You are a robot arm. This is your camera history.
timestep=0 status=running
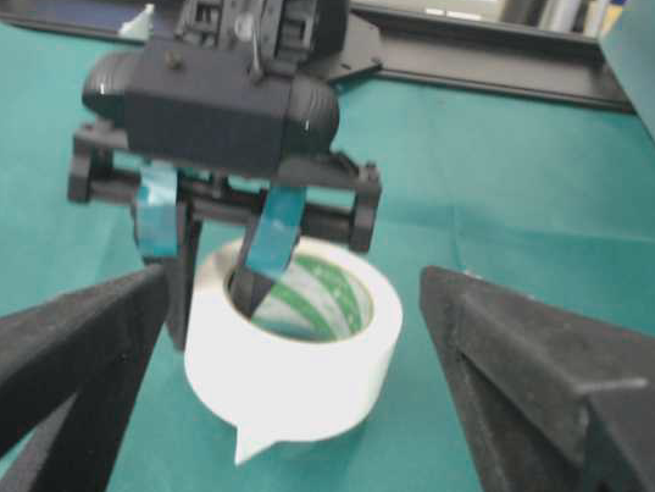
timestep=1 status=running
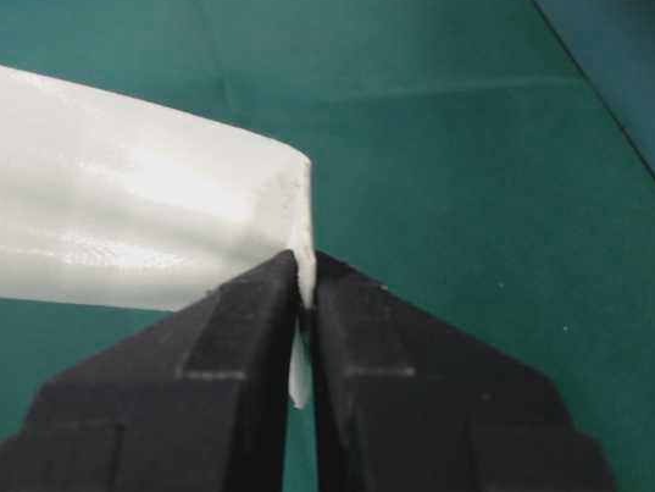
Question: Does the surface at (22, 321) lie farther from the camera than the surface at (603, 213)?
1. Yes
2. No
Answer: 2

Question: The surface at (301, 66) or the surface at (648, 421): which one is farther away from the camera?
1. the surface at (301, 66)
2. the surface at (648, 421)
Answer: 1

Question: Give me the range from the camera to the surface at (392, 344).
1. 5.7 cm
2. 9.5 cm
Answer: 2

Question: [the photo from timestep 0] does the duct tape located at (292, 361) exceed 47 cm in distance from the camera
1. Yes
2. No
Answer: 2

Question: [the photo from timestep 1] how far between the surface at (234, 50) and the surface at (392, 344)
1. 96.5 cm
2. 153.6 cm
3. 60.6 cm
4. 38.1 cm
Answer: 4

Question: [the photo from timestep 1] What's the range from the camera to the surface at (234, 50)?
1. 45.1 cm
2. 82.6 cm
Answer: 1

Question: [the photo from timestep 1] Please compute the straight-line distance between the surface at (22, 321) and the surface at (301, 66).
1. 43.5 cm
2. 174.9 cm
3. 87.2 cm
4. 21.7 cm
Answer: 4

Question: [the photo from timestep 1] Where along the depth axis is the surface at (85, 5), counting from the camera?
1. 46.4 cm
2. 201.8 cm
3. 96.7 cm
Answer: 1

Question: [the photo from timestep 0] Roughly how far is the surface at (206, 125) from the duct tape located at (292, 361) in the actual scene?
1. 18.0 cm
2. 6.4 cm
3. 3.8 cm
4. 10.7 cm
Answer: 4

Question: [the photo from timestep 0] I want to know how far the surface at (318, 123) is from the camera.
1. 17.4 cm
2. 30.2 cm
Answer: 2

